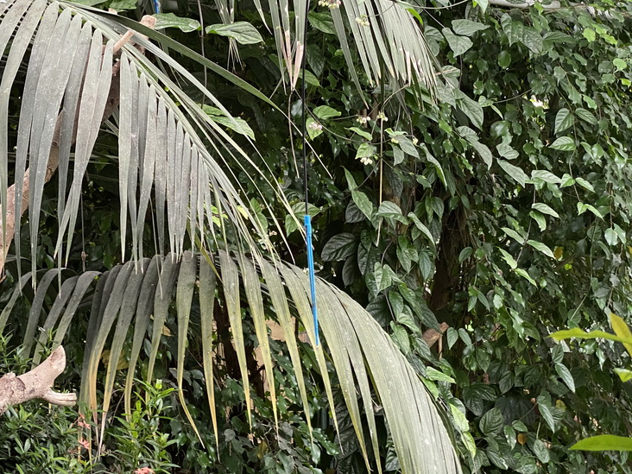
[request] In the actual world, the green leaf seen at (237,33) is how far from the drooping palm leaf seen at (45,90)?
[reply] 0.95 m
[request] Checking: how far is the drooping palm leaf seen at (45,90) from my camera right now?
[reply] 2.68 m
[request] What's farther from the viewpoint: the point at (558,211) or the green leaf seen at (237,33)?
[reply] the point at (558,211)
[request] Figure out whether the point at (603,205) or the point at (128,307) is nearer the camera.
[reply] the point at (128,307)
